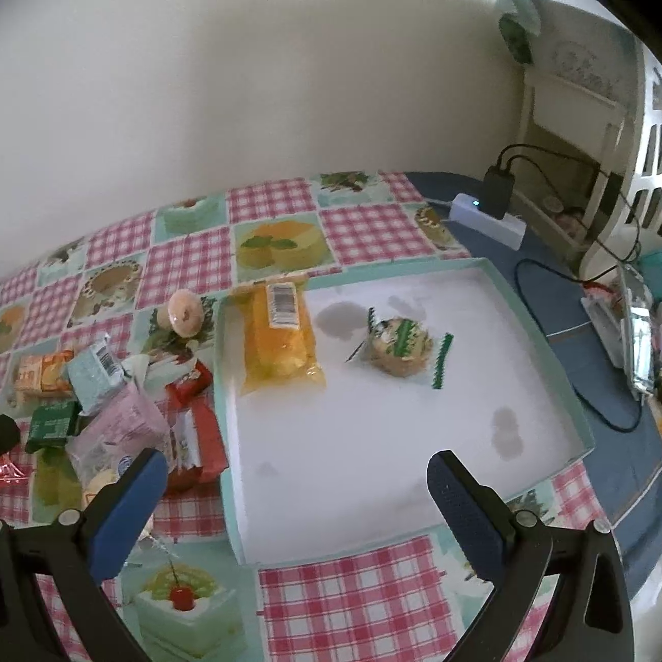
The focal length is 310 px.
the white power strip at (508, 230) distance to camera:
33.3 cm
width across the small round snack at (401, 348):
5.4 cm
